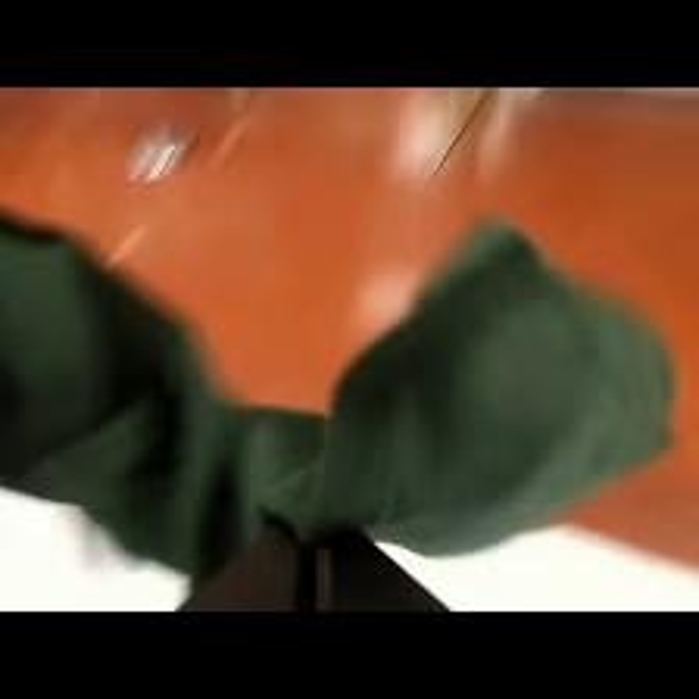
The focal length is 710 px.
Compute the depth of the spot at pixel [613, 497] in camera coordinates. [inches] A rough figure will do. 27
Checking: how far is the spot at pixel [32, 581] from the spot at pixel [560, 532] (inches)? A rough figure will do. 22
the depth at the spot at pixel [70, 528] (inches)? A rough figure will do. 33
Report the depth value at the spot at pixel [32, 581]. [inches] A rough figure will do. 31
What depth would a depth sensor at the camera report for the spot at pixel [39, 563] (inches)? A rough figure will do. 32
